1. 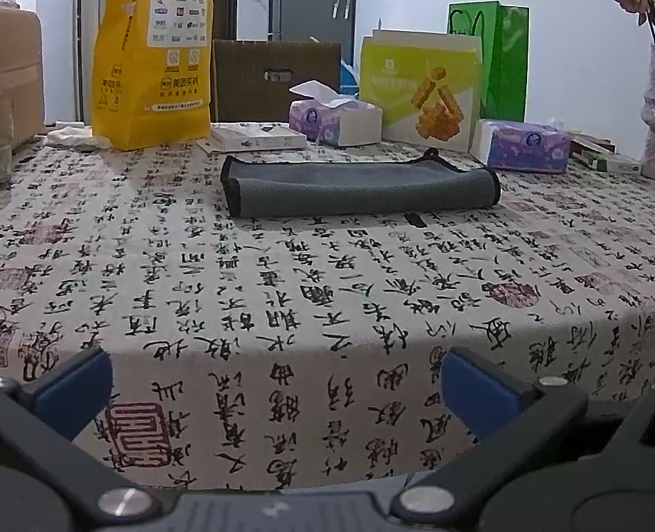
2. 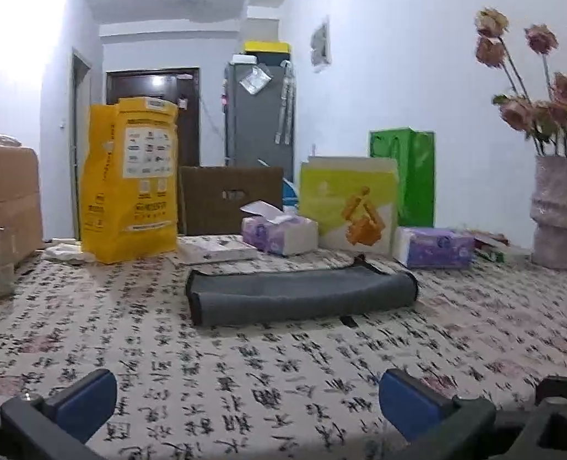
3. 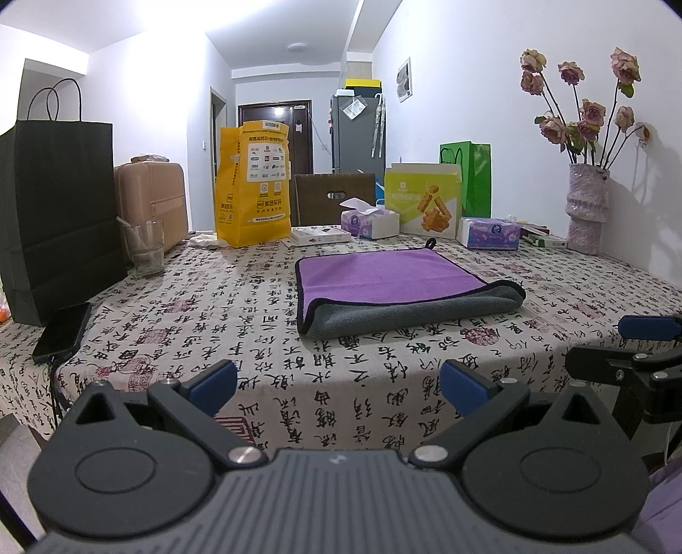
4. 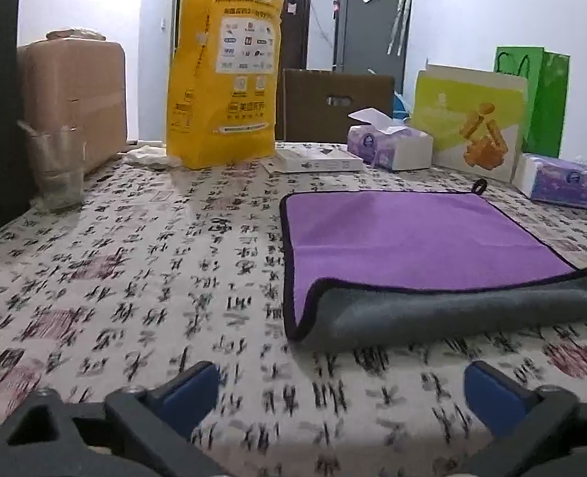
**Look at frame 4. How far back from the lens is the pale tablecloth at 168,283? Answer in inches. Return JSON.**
{"result_in": 12.7}

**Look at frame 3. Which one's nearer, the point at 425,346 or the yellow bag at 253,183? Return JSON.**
{"result": "point at 425,346"}

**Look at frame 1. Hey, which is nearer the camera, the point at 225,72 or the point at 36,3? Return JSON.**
{"result": "point at 225,72"}

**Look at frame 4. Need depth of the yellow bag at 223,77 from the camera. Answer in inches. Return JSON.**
{"result_in": 24.2}

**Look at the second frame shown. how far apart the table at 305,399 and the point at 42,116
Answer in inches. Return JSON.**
{"result_in": 120.7}

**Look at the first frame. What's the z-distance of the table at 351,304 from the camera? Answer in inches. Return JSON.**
{"result_in": 13.3}

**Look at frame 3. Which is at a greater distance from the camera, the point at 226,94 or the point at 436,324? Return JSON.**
{"result": "point at 226,94"}

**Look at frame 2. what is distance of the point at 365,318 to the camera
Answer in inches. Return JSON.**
{"result_in": 18.7}

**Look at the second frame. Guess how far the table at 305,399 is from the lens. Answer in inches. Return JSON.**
{"result_in": 11.9}

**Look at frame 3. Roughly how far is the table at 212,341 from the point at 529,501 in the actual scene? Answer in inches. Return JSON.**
{"result_in": 13.0}

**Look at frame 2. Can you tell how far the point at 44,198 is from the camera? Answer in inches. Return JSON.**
{"result_in": 106.3}

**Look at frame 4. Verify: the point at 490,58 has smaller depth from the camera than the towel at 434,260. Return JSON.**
{"result": false}

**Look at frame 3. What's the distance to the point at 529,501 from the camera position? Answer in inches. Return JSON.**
{"result_in": 1.5}

